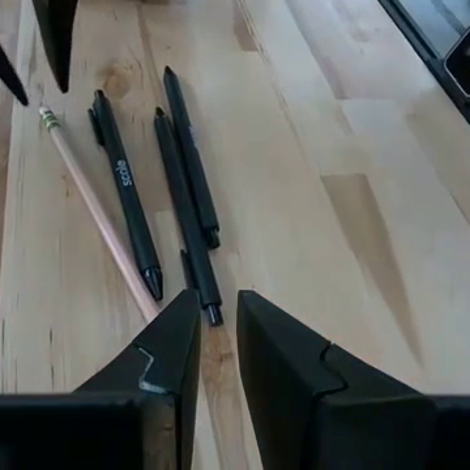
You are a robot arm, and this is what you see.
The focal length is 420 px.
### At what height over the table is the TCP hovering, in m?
About 0.082 meters

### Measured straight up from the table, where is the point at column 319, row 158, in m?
About 0.000 meters

